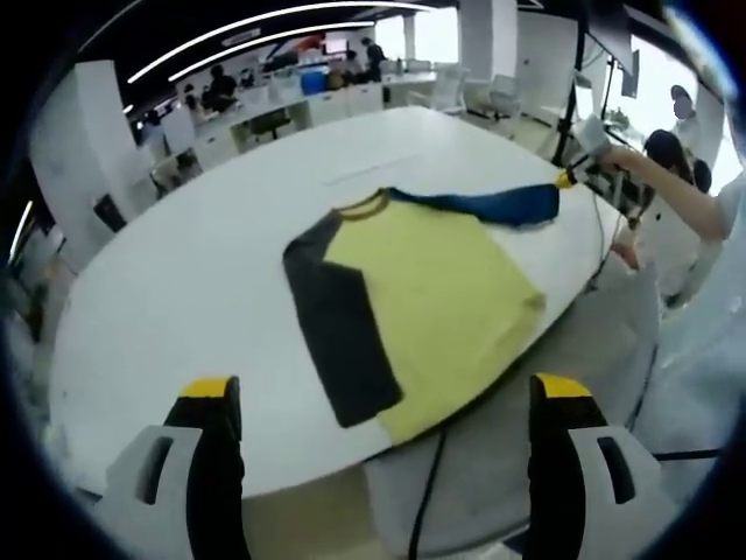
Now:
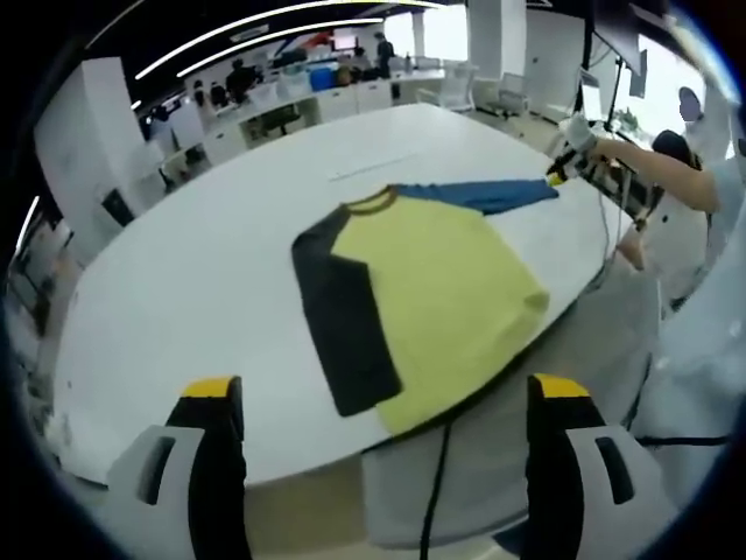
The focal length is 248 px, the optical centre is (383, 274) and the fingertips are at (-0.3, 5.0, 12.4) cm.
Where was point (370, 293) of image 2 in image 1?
[366, 300]
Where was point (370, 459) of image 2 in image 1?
[373, 466]
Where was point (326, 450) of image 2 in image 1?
[326, 462]
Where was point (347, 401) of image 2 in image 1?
[347, 412]
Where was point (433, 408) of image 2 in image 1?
[436, 415]
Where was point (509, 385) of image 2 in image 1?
[510, 389]
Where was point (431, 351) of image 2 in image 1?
[431, 357]
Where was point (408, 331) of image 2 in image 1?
[406, 338]
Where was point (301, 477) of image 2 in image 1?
[301, 488]
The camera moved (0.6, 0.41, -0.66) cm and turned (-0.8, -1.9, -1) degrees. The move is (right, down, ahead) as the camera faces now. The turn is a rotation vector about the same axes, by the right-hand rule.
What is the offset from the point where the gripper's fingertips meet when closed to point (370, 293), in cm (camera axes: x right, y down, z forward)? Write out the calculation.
Match in image 1: (366, 300)
Lens distortion: small
Without the rotation = (366, 300) rotated by (0.8, 1.9, 1) degrees = (374, 296)
Parallax in x = 374 - 370 = 4 px, too small to triangulate
Depth ~ 36.9 cm
Right of the camera = (x - centre x) * depth / focal length = (370 - 383) * 36.9 / 248 = -1.9 cm
Down from the camera = (y - centre y) * depth / focal length = (293 - 274) * 36.9 / 248 = 2.8 cm
Offset = (right, down, depth) - fingertips = (-1.9, 2.8, 36.9) - (-0.3, 5.0, 12.4) = (-1.6, -2.2, 24.5) cm
Between the fingers? no
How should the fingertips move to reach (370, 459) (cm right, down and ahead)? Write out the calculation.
Match in image 1: (373, 466)
Lens distortion: too large to triangulate
Depth ~ 23.2 cm
Right of the camera ~ -1.6 cm
Down from the camera ~ 21.7 cm
Offset = (right, down, depth) - fingertips = (-1.6, 21.7, 23.2) - (-0.3, 5.0, 12.4) = (-1.3, 16.7, 10.8) cm
Between the fingers? no
